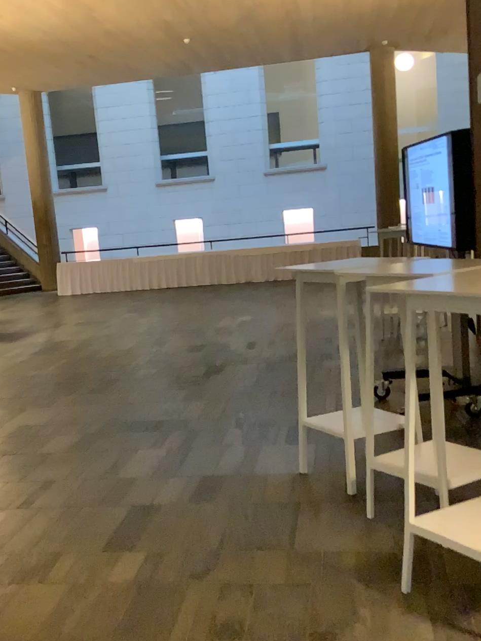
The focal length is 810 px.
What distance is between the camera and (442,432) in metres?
3.49

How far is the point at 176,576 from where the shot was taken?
3351 mm

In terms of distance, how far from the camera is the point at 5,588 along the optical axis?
3.34 metres

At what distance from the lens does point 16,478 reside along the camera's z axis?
4.79 metres

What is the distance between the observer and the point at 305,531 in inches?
148

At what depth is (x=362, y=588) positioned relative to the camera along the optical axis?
3.15 m

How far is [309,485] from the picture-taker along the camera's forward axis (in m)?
4.37

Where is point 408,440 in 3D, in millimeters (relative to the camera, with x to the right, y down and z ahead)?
(726, 521, 3529)

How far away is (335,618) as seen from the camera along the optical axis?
293 centimetres

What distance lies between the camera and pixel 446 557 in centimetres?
340
